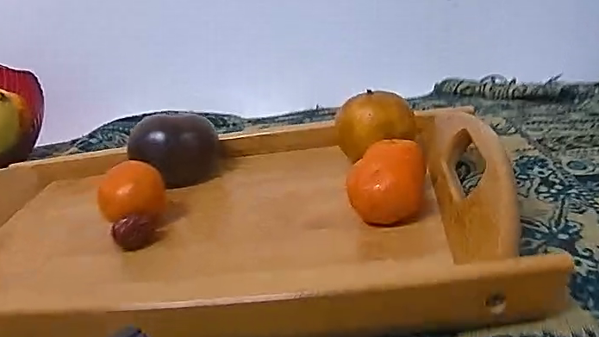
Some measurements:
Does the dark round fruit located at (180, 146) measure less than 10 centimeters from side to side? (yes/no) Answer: yes
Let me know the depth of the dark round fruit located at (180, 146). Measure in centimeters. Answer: 43.0 centimeters
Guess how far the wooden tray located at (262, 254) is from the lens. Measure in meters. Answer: 0.323 meters
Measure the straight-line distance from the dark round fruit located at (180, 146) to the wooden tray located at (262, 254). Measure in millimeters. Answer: 140 millimeters
